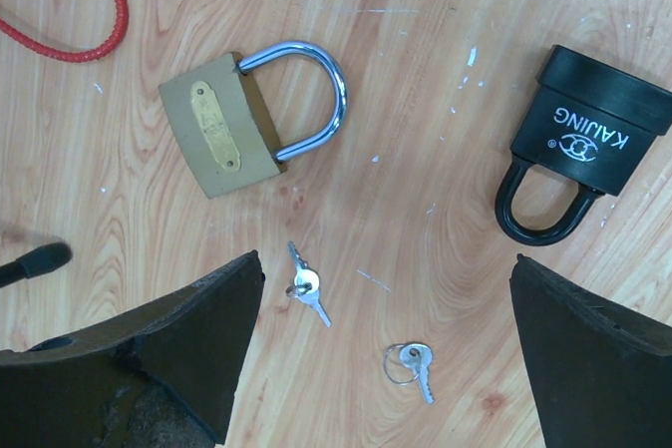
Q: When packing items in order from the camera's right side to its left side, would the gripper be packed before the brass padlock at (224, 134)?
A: yes
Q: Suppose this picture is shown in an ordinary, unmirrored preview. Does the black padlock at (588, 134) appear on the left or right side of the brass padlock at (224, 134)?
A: right
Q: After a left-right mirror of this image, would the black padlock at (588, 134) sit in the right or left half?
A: left
